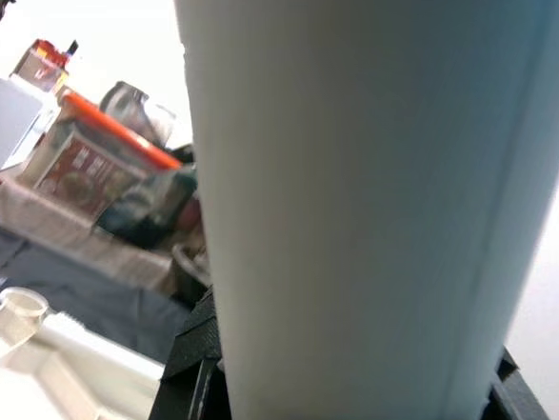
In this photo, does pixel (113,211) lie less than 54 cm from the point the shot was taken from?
no
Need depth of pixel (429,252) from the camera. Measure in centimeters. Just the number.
4.7
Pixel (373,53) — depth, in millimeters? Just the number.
39
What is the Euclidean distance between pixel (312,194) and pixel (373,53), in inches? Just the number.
0.6
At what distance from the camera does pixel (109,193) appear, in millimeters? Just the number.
1099
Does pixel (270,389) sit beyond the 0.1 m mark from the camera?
no
